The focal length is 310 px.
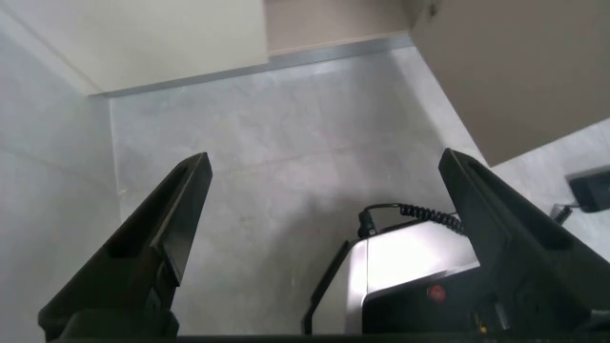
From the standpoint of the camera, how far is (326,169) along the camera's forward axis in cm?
82.4

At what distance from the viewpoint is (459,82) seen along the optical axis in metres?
0.69

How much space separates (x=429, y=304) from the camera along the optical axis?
52.8cm

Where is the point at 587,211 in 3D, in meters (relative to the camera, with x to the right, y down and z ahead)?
(0.758, 0.096, 0.820)

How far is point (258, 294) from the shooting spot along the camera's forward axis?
743mm

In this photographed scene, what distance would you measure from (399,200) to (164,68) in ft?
2.17

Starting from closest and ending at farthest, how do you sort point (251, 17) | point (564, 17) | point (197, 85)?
point (564, 17) < point (251, 17) < point (197, 85)

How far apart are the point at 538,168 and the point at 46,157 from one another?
3.803 ft

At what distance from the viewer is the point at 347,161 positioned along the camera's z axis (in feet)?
2.73

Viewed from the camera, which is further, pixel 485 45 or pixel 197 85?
pixel 197 85

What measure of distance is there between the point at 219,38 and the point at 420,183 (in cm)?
60.9

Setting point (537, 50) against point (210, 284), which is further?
point (210, 284)

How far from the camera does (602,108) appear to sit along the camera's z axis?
448 mm

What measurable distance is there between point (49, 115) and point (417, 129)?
0.85 m

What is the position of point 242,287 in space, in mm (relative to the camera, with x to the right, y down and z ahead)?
(-147, 266, 744)

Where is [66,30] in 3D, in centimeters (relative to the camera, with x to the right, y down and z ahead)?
(-42.8, -26.2, 55.3)

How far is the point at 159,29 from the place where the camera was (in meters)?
0.59

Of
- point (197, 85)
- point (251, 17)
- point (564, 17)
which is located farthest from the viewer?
point (197, 85)

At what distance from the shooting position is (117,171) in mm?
789

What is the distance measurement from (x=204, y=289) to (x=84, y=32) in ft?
1.92

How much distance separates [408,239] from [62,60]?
75.2 centimetres

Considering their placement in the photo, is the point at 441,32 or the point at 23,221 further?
the point at 441,32

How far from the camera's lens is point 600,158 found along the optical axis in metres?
0.88
